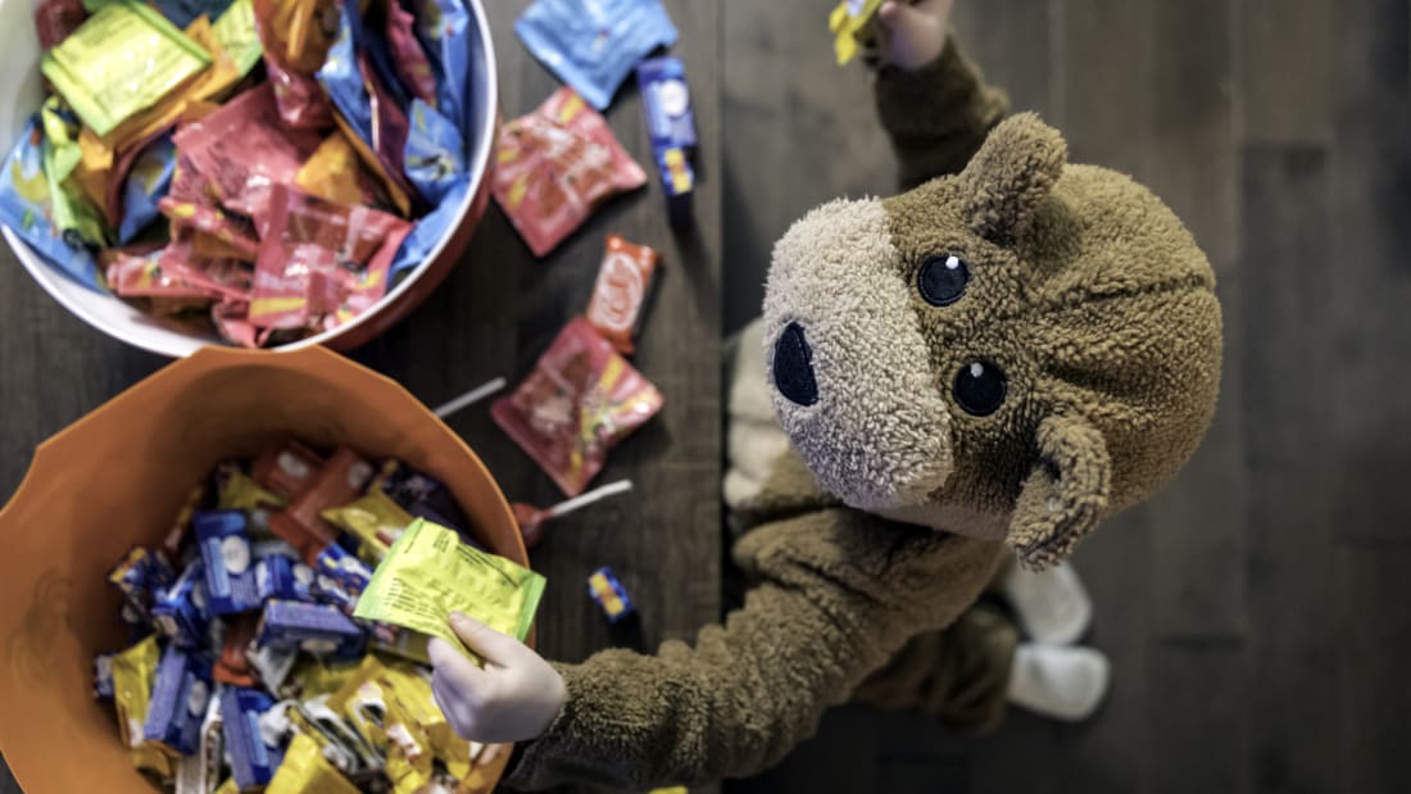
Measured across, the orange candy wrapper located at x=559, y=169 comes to 2.7 in.
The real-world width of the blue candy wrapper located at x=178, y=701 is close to 1.0 in.
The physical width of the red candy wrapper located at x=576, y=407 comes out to 2.4 in.
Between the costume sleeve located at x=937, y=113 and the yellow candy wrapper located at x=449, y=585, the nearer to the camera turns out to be the yellow candy wrapper.
